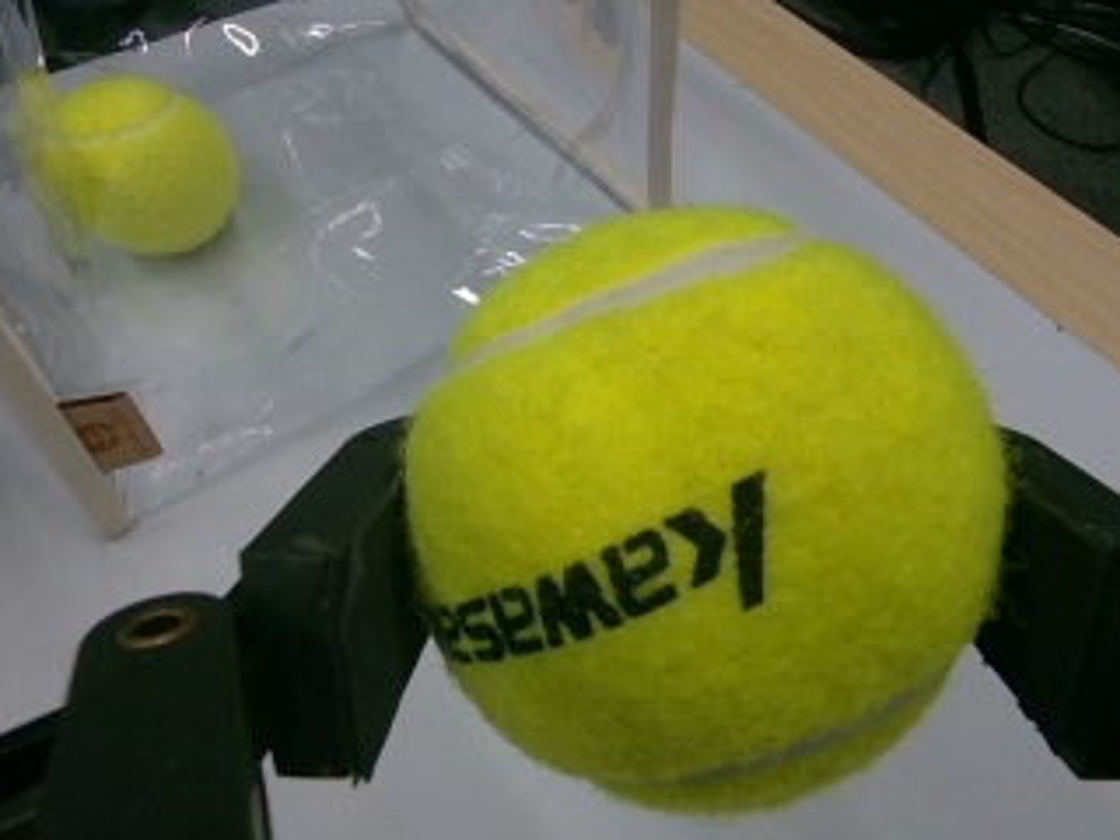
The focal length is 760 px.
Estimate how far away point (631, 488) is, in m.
0.064
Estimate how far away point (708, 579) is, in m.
0.064
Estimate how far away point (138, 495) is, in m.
0.264
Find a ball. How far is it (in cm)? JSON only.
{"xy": [705, 509], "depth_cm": 6.3}
